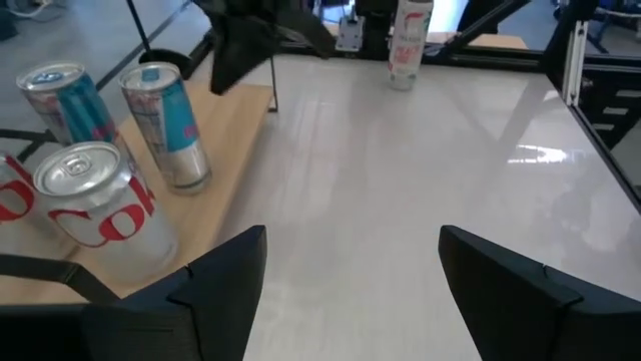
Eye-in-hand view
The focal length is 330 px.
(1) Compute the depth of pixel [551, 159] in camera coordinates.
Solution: 0.497 m
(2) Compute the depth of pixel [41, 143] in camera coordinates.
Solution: 1.506 m
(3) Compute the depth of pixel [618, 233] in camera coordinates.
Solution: 0.401 m
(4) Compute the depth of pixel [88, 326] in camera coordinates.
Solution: 0.036 m
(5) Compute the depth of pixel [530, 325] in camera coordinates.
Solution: 0.067 m
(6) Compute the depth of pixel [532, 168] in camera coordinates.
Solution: 0.483 m
